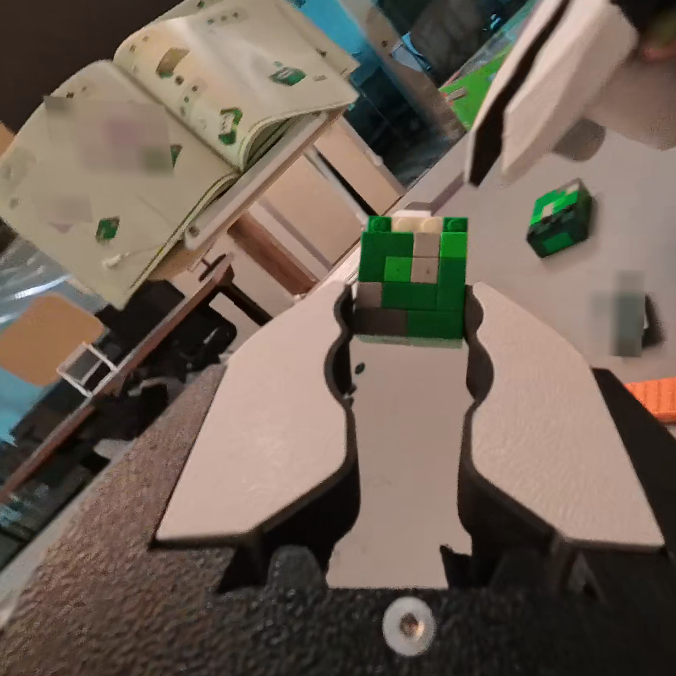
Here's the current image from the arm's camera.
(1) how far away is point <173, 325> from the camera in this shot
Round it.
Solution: Roughly 1.75 meters.
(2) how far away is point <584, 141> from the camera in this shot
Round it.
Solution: Roughly 0.19 meters.
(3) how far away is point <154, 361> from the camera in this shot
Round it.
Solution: Roughly 1.89 meters.
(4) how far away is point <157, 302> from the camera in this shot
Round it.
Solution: Roughly 2.83 meters.
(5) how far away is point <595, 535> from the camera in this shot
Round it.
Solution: Roughly 0.06 meters.
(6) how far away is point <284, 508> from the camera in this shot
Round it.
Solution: Roughly 0.07 meters.
